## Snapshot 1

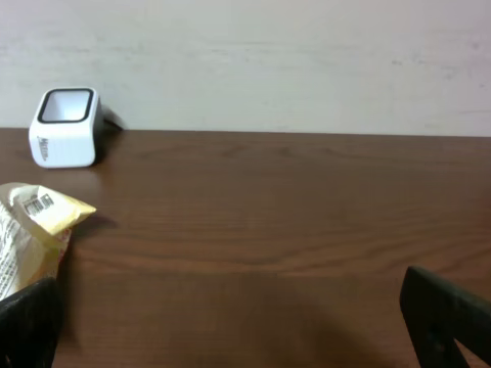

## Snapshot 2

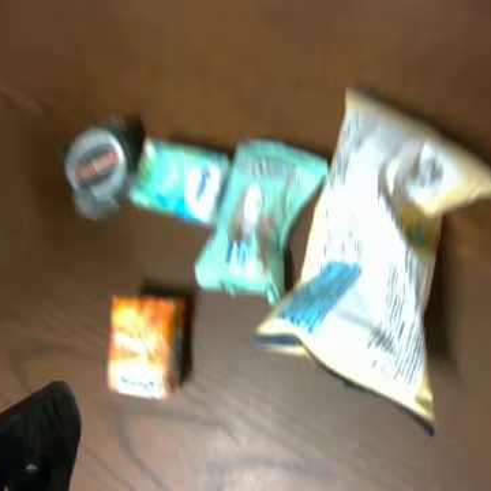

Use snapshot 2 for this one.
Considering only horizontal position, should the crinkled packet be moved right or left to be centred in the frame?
Left.
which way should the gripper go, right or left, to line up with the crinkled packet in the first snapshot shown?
Left.
